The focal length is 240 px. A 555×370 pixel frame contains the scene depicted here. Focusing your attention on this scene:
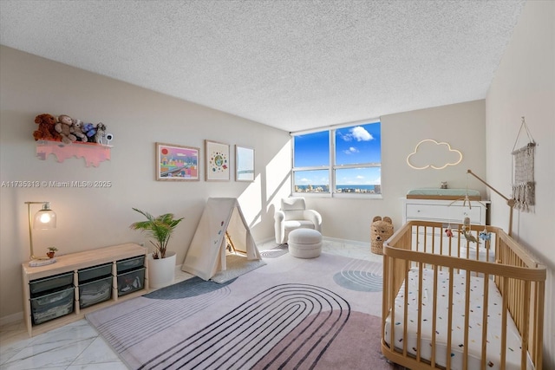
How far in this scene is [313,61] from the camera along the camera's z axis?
2.39 m

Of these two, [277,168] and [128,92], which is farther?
[277,168]

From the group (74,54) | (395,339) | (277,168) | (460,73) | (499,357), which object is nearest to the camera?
(499,357)

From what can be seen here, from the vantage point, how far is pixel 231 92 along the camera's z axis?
3176mm

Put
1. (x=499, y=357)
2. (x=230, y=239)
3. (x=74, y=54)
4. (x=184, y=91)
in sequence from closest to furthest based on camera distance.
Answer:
(x=499, y=357), (x=74, y=54), (x=184, y=91), (x=230, y=239)

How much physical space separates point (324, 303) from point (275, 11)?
2564mm

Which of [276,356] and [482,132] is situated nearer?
[276,356]

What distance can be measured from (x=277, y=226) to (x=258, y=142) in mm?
1671

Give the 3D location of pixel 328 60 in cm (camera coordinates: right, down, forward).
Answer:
(50, -122, 235)

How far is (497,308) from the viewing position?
1563mm

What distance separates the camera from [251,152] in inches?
180

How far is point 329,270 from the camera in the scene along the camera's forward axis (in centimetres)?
328

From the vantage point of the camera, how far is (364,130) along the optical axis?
4695 millimetres

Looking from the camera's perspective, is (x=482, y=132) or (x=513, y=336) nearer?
(x=513, y=336)

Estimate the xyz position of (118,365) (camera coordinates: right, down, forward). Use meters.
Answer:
(-1.07, 1.21, 1.62)

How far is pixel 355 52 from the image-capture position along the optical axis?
2215 mm

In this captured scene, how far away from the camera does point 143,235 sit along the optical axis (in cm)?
303

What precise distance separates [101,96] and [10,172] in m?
1.10

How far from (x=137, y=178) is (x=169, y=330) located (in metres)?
1.84

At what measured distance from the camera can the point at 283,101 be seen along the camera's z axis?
11.6 ft

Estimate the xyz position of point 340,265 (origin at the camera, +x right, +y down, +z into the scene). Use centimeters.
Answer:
(91, 117, 348)

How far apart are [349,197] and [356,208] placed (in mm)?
252

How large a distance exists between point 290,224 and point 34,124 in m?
3.60
